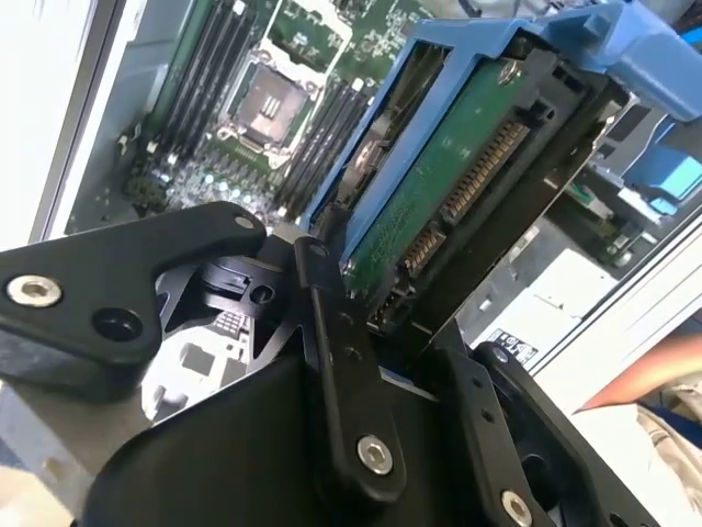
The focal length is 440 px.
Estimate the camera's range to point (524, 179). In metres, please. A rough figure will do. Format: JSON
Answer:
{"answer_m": 0.09}
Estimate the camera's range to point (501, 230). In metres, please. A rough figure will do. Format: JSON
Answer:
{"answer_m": 0.10}
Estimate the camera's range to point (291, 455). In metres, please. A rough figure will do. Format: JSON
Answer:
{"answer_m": 0.07}
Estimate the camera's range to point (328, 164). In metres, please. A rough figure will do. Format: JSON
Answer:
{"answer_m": 0.44}
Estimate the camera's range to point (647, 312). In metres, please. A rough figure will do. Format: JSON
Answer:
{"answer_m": 0.37}
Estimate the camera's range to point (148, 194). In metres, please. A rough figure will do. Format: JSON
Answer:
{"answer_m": 0.46}
